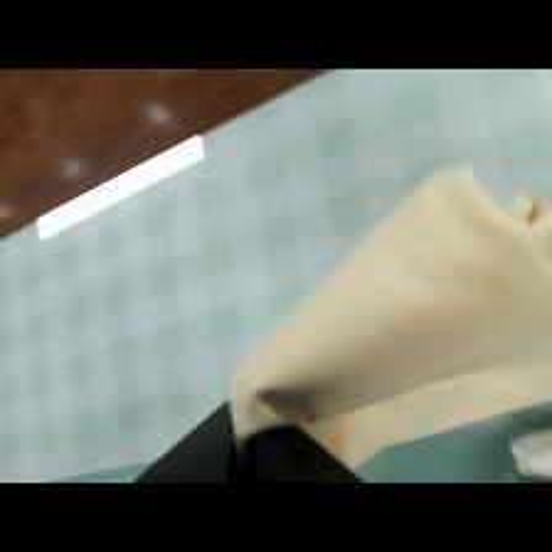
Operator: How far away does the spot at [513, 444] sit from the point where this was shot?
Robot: 46cm from the camera.
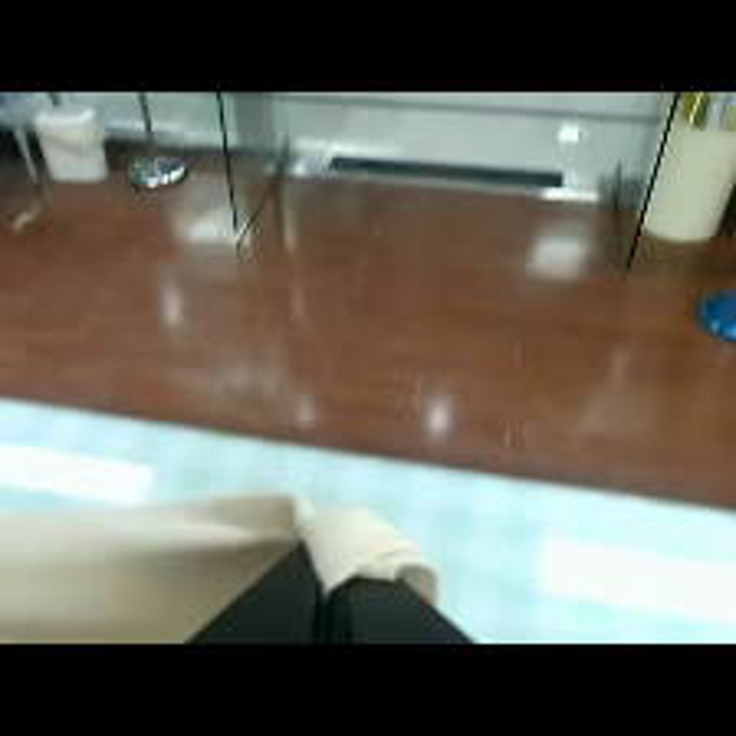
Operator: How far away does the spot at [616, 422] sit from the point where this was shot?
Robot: 96cm from the camera.
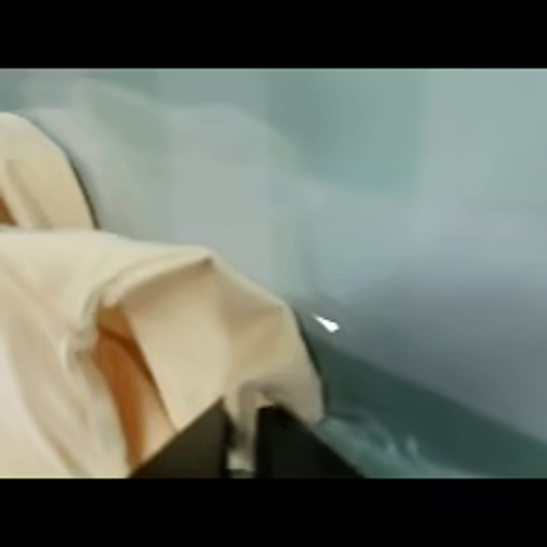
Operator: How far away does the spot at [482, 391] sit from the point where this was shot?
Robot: 12cm from the camera.
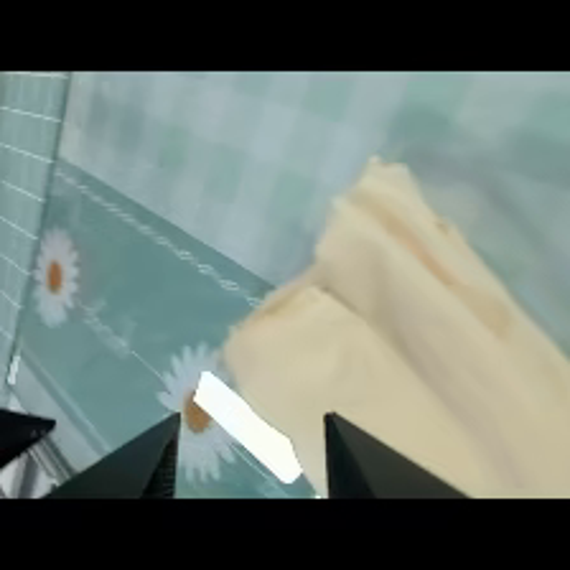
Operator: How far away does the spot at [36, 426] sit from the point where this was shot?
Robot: 70cm from the camera.
